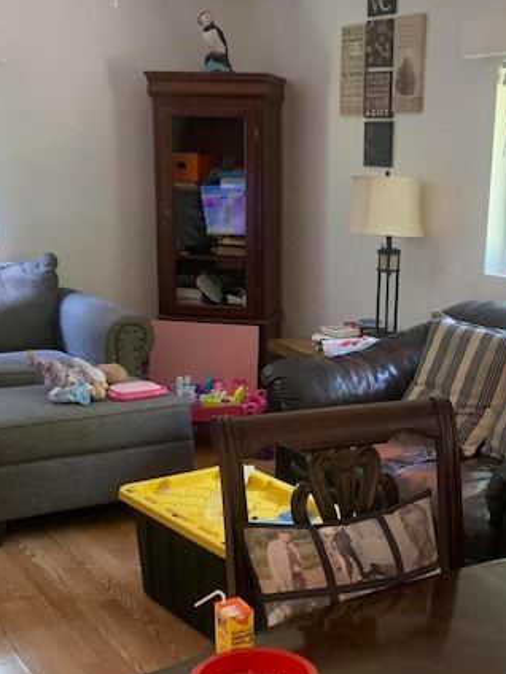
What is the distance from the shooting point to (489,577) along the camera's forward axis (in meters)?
1.39

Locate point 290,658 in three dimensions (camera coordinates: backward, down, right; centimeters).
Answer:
(-108, 37, 4)

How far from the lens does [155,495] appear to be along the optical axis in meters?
3.07

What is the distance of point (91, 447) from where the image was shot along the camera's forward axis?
143 inches

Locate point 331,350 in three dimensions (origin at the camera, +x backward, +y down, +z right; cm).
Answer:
(-404, 6, 33)

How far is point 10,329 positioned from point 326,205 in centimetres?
166

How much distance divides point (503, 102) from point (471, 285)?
0.75 metres

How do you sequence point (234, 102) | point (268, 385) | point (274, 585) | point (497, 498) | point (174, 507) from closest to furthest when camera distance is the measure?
point (274, 585)
point (497, 498)
point (174, 507)
point (268, 385)
point (234, 102)

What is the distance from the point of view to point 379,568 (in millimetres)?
1401

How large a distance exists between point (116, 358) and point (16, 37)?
1818 mm

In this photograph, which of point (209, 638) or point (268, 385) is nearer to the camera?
point (209, 638)

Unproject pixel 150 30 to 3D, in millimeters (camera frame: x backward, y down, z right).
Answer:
(-5268, -1600, -526)

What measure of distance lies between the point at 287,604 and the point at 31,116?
417 centimetres

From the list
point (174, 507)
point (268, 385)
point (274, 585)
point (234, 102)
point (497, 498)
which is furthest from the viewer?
point (234, 102)

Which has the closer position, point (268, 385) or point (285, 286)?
point (268, 385)

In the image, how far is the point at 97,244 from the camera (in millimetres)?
5312

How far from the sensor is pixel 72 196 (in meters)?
5.22

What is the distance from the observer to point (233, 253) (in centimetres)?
510

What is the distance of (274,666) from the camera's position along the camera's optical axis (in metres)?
1.08

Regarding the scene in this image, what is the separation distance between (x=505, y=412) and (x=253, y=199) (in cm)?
217

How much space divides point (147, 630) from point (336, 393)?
3.59 feet

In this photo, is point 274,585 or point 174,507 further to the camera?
point 174,507

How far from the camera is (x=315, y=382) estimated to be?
11.3ft
